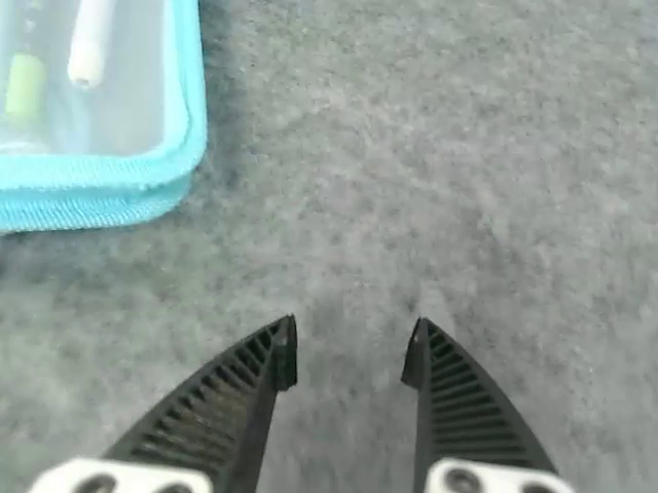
how far is the spot at pixel column 165, row 212 from the spot at pixel column 333, row 49 in real life
Answer:
approx. 100 mm
the depth at the spot at pixel column 333, row 49?
Answer:
approx. 199 mm
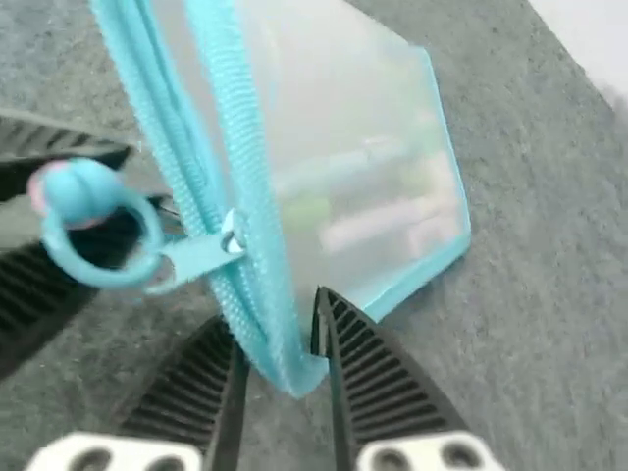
how far is the spot at pixel column 59, row 79 from the spot at pixel column 212, row 351 in real life
Answer:
approx. 200 mm
the depth at the spot at pixel column 59, row 79?
Answer:
approx. 227 mm
